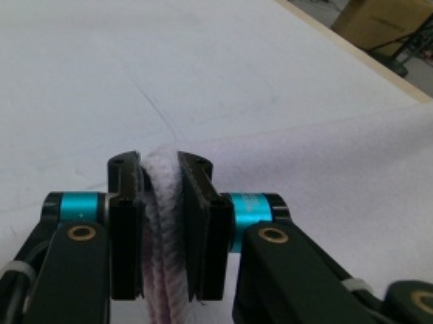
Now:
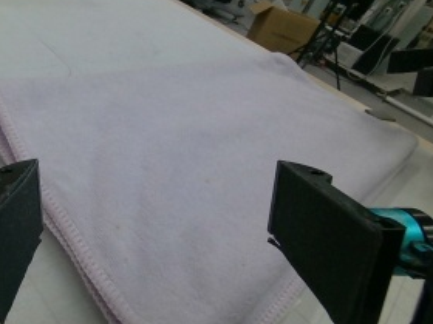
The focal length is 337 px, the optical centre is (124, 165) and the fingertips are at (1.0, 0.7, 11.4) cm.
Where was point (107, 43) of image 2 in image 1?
[216, 87]
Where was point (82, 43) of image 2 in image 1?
[187, 89]
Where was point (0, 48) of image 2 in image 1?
[92, 105]
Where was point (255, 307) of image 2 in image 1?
out of view
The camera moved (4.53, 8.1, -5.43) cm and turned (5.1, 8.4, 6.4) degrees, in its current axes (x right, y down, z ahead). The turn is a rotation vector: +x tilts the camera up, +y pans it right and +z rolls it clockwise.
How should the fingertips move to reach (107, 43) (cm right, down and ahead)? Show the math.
Match in image 1: (216, 87)
Lens distortion: small
Corrected for the turn = (216, 87) rotated by (-5.1, -8.4, -6.4) degrees = (156, 113)
Parallax in y = 113 − 43 = 70 px
Pixels from centre = 113 − 165 = -52 px
Depth = (focal length × move down − pixels from centre × move ahead) / parallax = (337 × 8.1 − (-52) × (-5.43)) / 70 = (2729.7 − 282.36) / 70 = 2447.34 / 70 = 35.0 cm
Right of the camera = (x − centre x) × depth / focal length = (107 − 124) × 35.0 / 337 = -1.8 cm
Down from the camera = (y − centre y) × depth / focal length = (43 − 165) × 35.0 / 337 = -12.7 cm
From the fingertips = (right, down, depth) − fingertips = (-1.8, -12.7, 35.0) − (1.0, 0.7, 11.4) = (-2.8, -13.4, 23.6) cm
Between the fingers? no
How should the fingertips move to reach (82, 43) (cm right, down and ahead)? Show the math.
Match in image 1: (187, 89)
Lens distortion: small
Corrected for the turn = (187, 89) rotated by (-5.1, -8.4, -6.4) degrees = (129, 117)
Parallax in y = 117 − 43 = 74 px
Pixels from centre = 117 − 165 = -48 px
Depth = (focal length × move down − pixels from centre × move ahead) / parallax = (337 × 8.1 − (-48) × (-5.43)) / 74 = (2729.7 − 260.64) / 74 = 2469.06 / 74 = 33.4 cm
Right of the camera = (x − centre x) × depth / focal length = (82 − 124) × 33.4 / 337 = -4.2 cm
Down from the camera = (y − centre y) × depth / focal length = (43 − 165) × 33.4 / 337 = -12.1 cm
From the fingertips = (right, down, depth) − fingertips = (-4.2, -12.1, 33.4) − (1.0, 0.7, 11.4) = (-5.2, -12.8, 22.0) cm
Between the fingers? no
